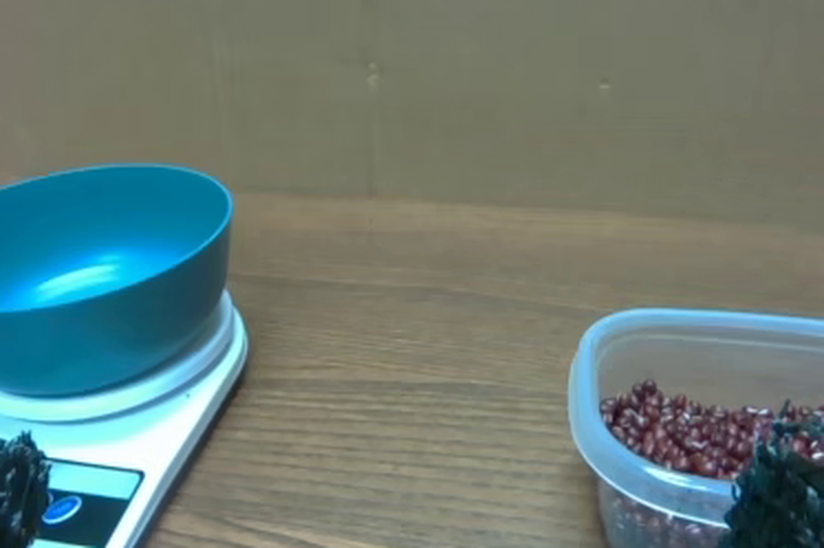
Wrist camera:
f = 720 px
Question: Ignoring left-right and up-down, how far ahead of the fingers along the gripper's pointing direction is the blue bowl at [56, 282], in meters? Leave out the unit.
Answer: 0.304

Question: Ignoring left-right and up-down, how far ahead of the fingers along the gripper's pointing direction is the white scale at [120, 436], in meters? Leave out the unit.
Answer: 0.194

Question: how far left-right is the blue bowl at [56, 282] relative to the hand
I need it in meters.
Answer: left: 0.208

